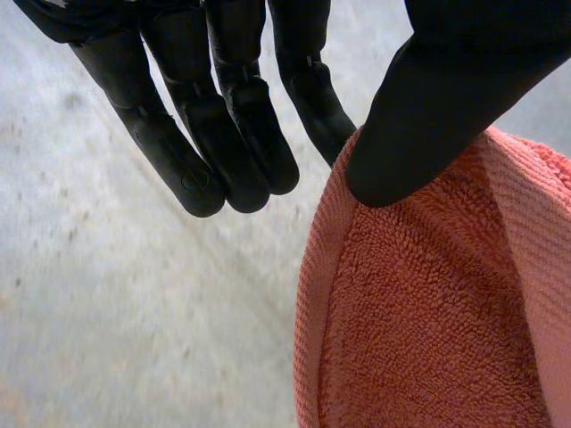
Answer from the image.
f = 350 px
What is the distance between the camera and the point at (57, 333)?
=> It's about 0.54 meters away.
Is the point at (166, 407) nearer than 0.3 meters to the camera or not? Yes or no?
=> No
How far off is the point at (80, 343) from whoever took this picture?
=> About 0.54 meters from the camera.
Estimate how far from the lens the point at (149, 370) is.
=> It's roughly 0.53 meters from the lens.
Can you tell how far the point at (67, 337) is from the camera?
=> It's about 0.54 meters away.
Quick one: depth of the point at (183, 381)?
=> Looks like 0.53 meters.
